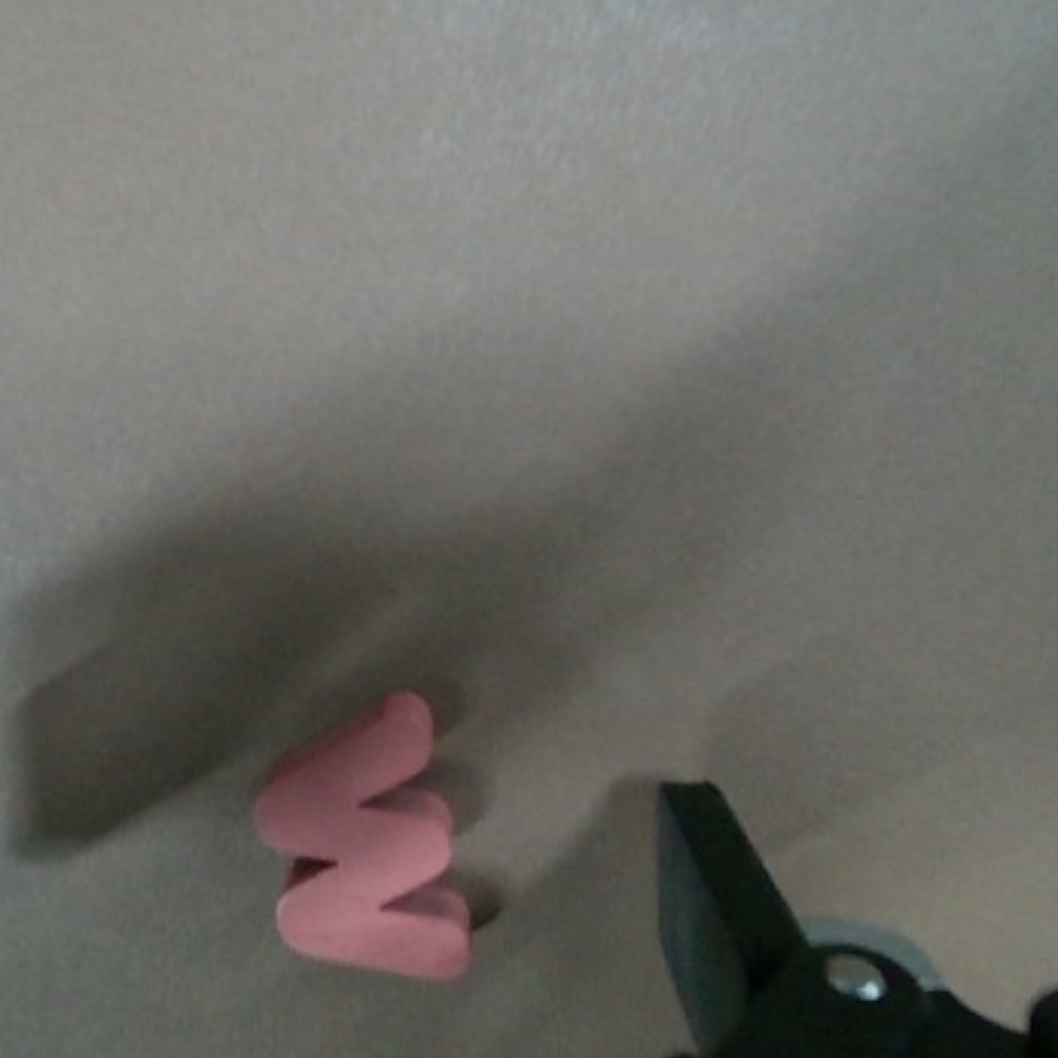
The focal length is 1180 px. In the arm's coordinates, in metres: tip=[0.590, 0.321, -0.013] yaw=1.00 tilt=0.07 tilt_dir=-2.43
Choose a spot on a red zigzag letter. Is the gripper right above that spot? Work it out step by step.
Red zigzag letter: at (367, 904)
Going straight down, the gripper lands at: (313, 803)
Gap right in the image ≈ 0.008 m
Gap up in the image ≈ -0.005 m
Image right, in the arm's axes = (cos(yaw), sin(yaw)) = (cos(1.00), sin(1.00)) = (0.540, 0.841)
Image up, in the arm's axes = (-sin(yaw), cos(yaw)) = (-0.841, 0.540)
Move = gap right × image right + gap up × image up = 0.008 × (0.540, 0.841) + (-0.005) × (-0.841, 0.540) = (0.009, 0.004) m
Goal = tip + move = (0.590, 0.321) + (0.009, 0.004) = (0.599, 0.325) m
Distance to move = √(0.009² + 0.004²) = 0.010 m
Lined up (within 0.02 m)? 0.010 < 0.02, so yes
